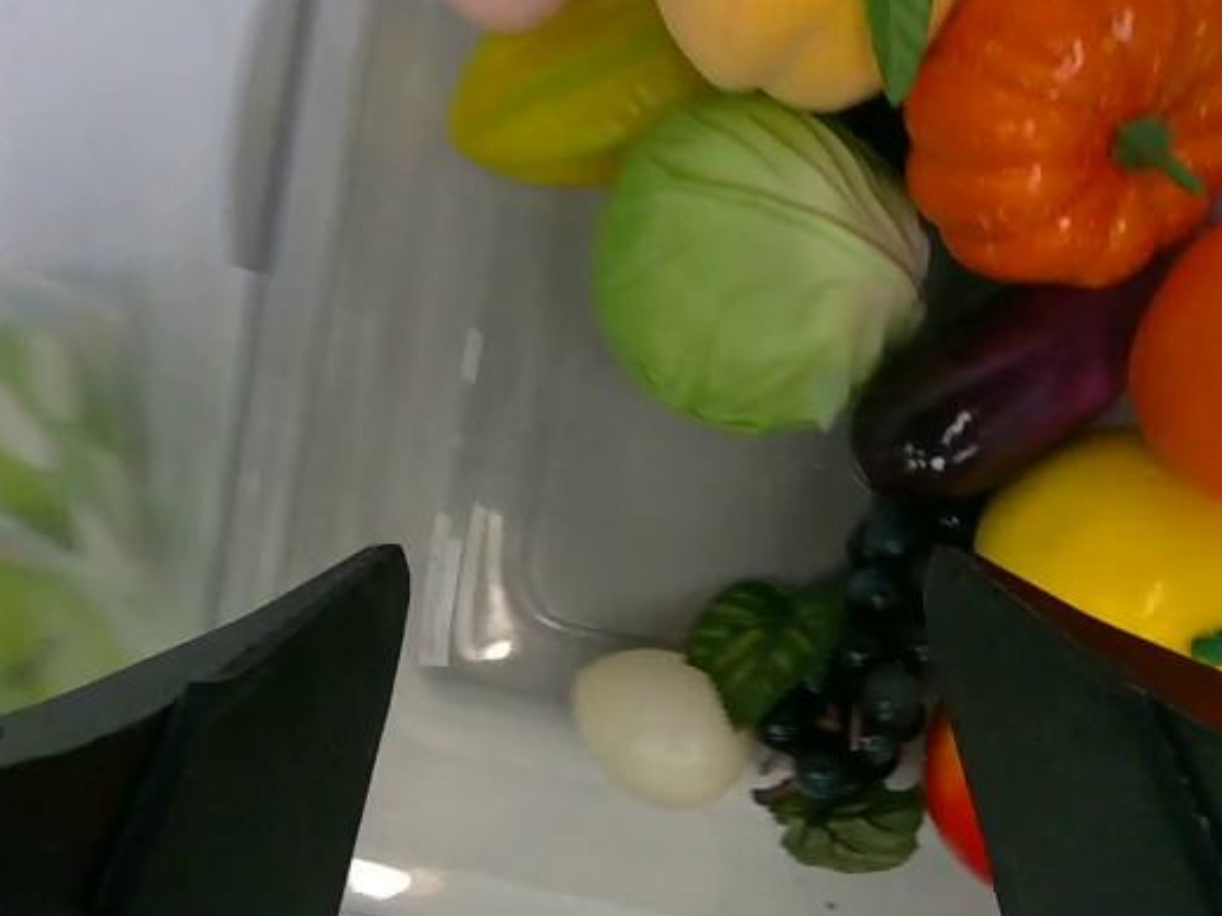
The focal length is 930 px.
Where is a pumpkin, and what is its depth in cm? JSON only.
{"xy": [1079, 100], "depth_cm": 19.7}
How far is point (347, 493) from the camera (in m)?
0.33
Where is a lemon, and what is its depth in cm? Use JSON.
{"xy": [1100, 523], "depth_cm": 23.9}
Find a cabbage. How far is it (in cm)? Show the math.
Location: (761, 250)
Endpoints: (630, 155), (868, 373)
Size in the image = sqrt((868 - 630)^2 + (373 - 155)^2) = 323 px
Physical size: about 8.9 cm
Distance = focal length * physical size / size in the image = 930 * 8.9 / 323 = 25.6 cm
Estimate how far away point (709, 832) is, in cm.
29.3
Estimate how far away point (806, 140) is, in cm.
24.0
